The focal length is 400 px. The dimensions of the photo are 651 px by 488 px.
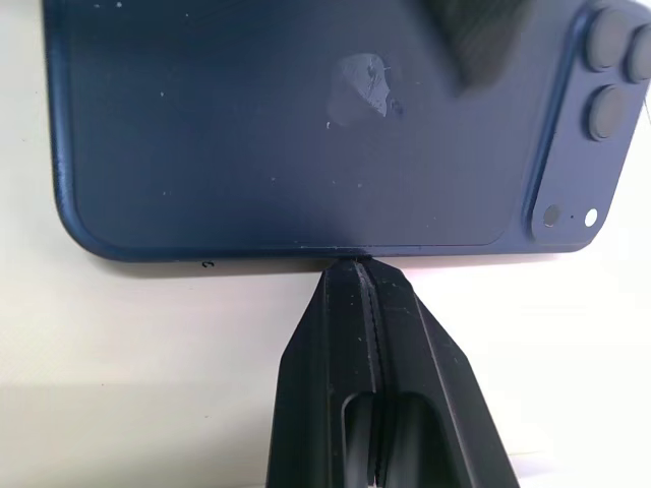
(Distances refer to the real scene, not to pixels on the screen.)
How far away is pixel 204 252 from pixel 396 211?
4.6cm

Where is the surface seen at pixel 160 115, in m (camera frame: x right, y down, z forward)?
(-0.030, -0.024, 0.074)

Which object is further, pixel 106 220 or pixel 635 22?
pixel 635 22

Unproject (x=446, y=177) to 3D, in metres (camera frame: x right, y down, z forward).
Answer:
(0.032, -0.017, 0.102)

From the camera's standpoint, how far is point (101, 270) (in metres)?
0.092

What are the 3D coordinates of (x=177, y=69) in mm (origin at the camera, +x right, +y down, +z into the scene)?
(-27, -32, 74)

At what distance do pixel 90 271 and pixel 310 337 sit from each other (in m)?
0.058

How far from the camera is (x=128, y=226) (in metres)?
0.077

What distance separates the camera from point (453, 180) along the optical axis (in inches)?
4.08

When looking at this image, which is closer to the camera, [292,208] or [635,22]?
[292,208]

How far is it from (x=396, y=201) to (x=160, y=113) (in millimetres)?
55

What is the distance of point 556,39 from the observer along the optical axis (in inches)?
4.14

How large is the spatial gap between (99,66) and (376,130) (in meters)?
0.056

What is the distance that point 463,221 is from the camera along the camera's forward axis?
10.8 centimetres

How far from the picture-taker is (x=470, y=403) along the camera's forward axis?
5.8cm

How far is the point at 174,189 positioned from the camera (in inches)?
3.05

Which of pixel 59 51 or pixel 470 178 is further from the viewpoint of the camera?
pixel 470 178

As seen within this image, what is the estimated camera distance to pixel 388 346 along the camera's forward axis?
63 millimetres

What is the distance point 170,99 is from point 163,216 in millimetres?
22

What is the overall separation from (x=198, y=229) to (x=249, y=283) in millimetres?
25

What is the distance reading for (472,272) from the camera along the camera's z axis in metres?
0.139
